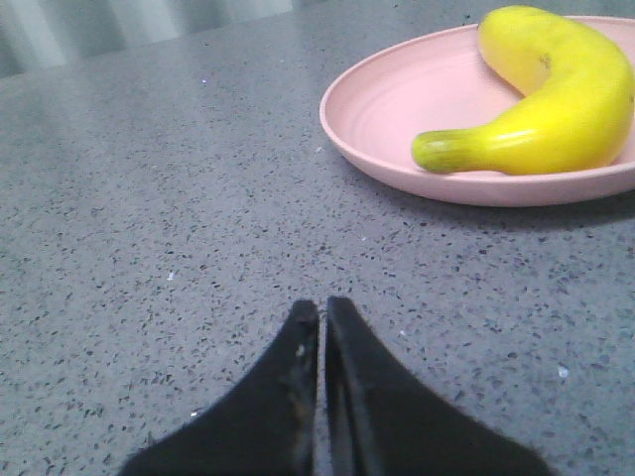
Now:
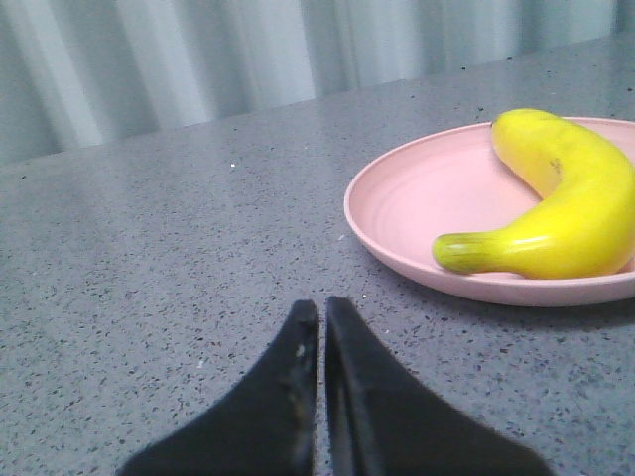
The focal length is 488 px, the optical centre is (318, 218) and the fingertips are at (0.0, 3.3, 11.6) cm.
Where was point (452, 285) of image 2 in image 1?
[432, 188]
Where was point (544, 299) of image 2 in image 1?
[527, 198]
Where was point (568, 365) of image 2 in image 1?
[549, 263]
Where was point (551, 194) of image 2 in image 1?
[539, 88]
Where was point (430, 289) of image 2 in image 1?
[409, 195]
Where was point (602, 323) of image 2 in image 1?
[586, 222]
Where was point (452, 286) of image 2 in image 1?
[432, 189]
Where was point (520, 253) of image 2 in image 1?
[503, 148]
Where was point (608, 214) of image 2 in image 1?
[599, 103]
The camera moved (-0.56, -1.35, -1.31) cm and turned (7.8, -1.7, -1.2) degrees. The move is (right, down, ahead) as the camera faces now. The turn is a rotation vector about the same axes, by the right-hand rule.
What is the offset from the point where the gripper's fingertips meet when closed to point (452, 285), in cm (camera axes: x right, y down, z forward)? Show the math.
Match in image 1: (432, 188)
Lens distortion: small
With the camera's turn undone = (432, 188) rotated by (-7.8, 1.7, 1.2) degrees = (447, 257)
Shift in y = 257 − 285 = -28 px
Pixels from centre = 257 − 218 = 39 px
Depth = (focal length × move down − pixels from centre × move ahead) / shift = (488 × (-1.35) − 39 × (-1.31)) / (-28) = (-658.8 − (-51.09)) / (-28) = -607.71 / (-28) = 21.7 cm
Right of the camera = (x − centre x) × depth / focal length = (452 − 318) × 21.7 / 488 = 6.0 cm
Down from the camera = (y − centre y) × depth / focal length = (285 − 218) × 21.7 / 488 = 3.0 cm
Offset = (right, down, depth) − fingertips = (6.0, 3.0, 21.7) − (0.0, 3.3, 11.6) = (6.0, -0.3, 10.1) cm
Between the fingers? no
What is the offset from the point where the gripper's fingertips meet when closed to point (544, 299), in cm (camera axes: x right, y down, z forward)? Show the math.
Match in image 1: (527, 198)
Lens distortion: small
With the camera's turn undone = (527, 198) rotated by (-7.8, 1.7, 1.2) degrees = (545, 269)
Shift in y = 269 − 299 = -30 px
Pixels from centre = 269 − 218 = 51 px
Depth = (focal length × move down − pixels from centre × move ahead) / shift = (488 × (-1.35) − 51 × (-1.31)) / (-30) = (-658.8 − (-66.81)) / (-30) = -591.99 / (-30) = 19.7 cm
Right of the camera = (x − centre x) × depth / focal length = (544 − 318) × 19.7 / 488 = 9.1 cm
Down from the camera = (y − centre y) × depth / focal length = (299 − 218) × 19.7 / 488 = 3.3 cm
Offset = (right, down, depth) − fingertips = (9.1, 3.3, 19.7) − (0.0, 3.3, 11.6) = (9.1, 0.0, 8.1) cm
Between the fingers? no
